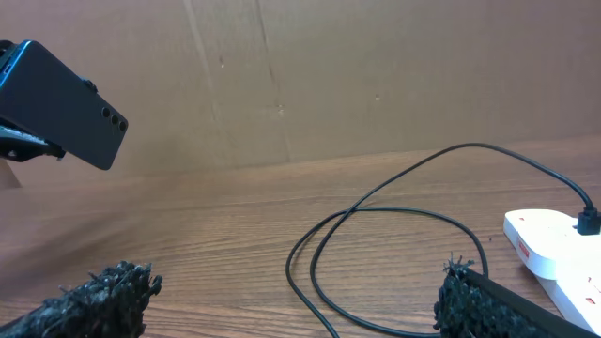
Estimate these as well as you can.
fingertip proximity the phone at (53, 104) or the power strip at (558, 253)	The power strip.
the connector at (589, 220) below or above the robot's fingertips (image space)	Above.
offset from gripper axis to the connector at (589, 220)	Right 240 mm; down 72 mm.
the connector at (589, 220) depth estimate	250 mm.
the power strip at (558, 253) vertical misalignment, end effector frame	Down 101 mm.
